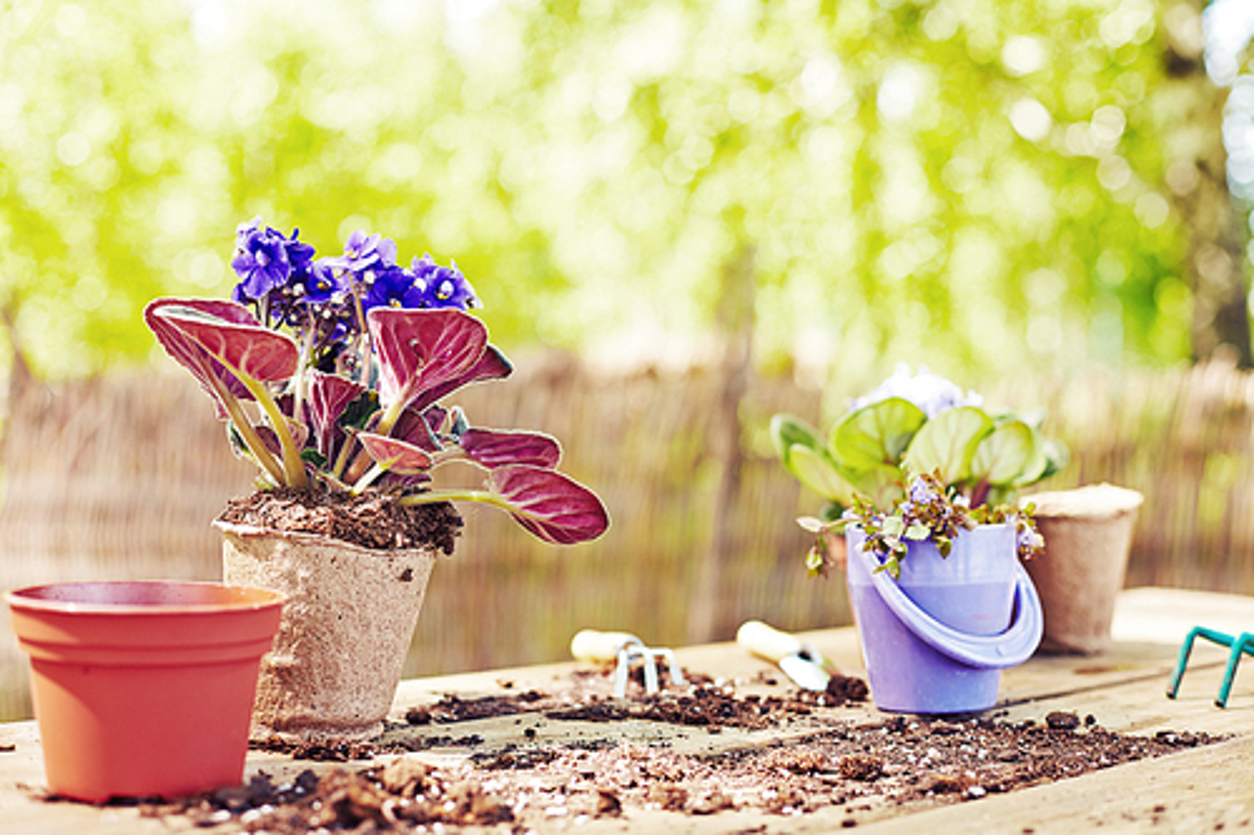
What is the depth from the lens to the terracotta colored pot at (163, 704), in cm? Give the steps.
Edges: (7, 601), (284, 601)
Real size parallel to the image plane ≈ 12.5 cm
Size in pixels = 284 - 7 = 277 px
Focal length ≈ 2430 px
Depth = focal length * real size / size in pixels = 2430 * 12.5 / 277 = 109.7 cm
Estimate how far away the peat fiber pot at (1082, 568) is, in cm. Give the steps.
Edges: (1085, 485), (1084, 654)
Real size parallel to the image plane ≈ 10.4 cm
Size in pixels = sqrt((1085 - 1084)^2 + (654 - 485)^2) = 169 px
Depth = focal length * real size / size in pixels = 2430 * 10.4 / 169 = 149.5 cm
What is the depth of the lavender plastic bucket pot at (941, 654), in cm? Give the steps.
Edges: (853, 619), (1043, 619)
Real size parallel to the image plane ≈ 10.2 cm
Size in pixels = 1043 - 853 = 190 px
Depth = focal length * real size / size in pixels = 2430 * 10.2 / 190 = 130.5 cm
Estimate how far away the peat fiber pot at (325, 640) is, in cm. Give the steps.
Edges: (222, 563), (435, 563)
Real size parallel to the image plane ≈ 10.6 cm
Size in pixels = 435 - 222 = 213 px
Depth = focal length * real size / size in pixels = 2430 * 10.6 / 213 = 120.9 cm
